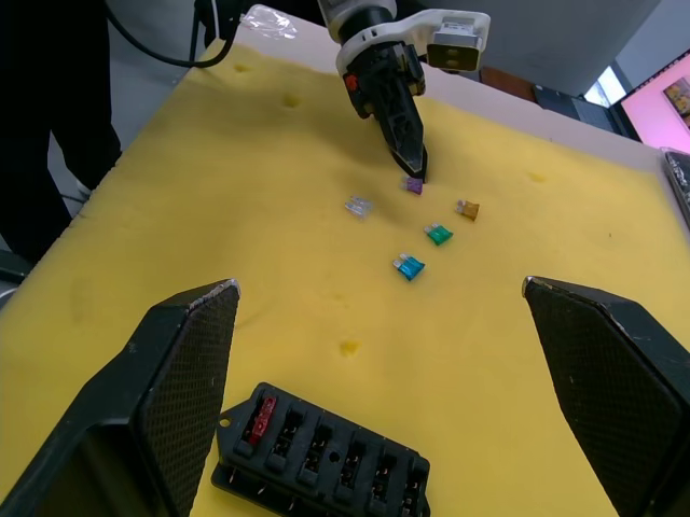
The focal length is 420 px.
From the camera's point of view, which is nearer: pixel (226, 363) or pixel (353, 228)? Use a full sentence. Of pixel (226, 363) and pixel (353, 228), the shallower in depth is pixel (226, 363).
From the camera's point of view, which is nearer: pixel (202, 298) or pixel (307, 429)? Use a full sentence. Of pixel (202, 298) and pixel (307, 429), the shallower in depth is pixel (202, 298).
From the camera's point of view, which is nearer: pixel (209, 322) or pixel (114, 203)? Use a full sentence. Of pixel (209, 322) and pixel (114, 203), the shallower in depth is pixel (209, 322).
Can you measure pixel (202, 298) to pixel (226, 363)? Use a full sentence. The direct distance between pixel (202, 298) and pixel (226, 363) works out to 2.0cm.
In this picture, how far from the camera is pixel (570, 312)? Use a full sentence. Measured from the camera, pixel (570, 312) is 8.3cm away.
